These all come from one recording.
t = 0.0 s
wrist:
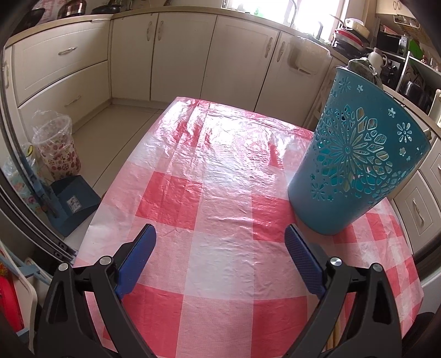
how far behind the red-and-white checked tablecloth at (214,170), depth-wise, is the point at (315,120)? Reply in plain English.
Something like 72.2 centimetres.
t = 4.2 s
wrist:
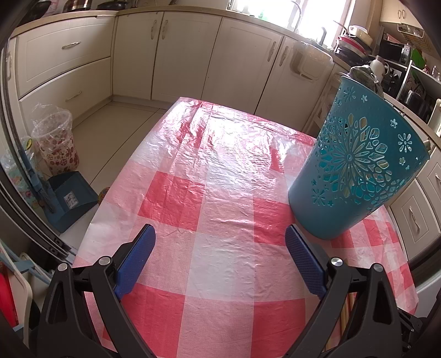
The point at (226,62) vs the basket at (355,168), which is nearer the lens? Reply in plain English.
I'd say the basket at (355,168).
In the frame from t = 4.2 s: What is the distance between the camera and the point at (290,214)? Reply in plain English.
That's 18.3 centimetres.
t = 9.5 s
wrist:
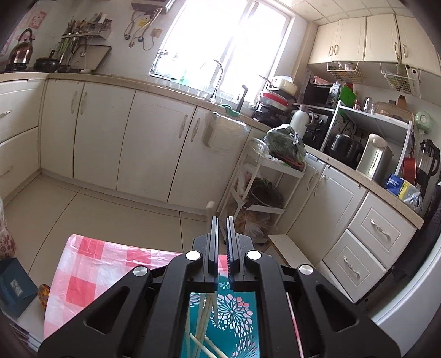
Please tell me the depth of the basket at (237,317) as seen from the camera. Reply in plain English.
I'd estimate 25.3 centimetres.
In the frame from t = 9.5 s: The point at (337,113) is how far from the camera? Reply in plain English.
It's roughly 98.5 centimetres from the lens.
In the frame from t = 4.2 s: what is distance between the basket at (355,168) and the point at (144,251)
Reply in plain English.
The distance is about 16.9 centimetres.
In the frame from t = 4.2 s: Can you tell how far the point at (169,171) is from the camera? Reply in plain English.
Looks like 17.7 centimetres.
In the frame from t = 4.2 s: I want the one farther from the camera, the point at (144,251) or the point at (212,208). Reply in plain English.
The point at (212,208), by depth.
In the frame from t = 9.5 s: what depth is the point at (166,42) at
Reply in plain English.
110.5 centimetres.
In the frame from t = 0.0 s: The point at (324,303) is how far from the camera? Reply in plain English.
Estimated at 4.1 centimetres.
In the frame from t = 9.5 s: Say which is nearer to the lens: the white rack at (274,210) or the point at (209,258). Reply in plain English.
The point at (209,258) sits closer.
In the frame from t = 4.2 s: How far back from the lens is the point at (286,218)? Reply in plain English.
Approximately 17.7 centimetres.
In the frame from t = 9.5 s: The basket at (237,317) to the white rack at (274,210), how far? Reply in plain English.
Close to 84.3 centimetres.
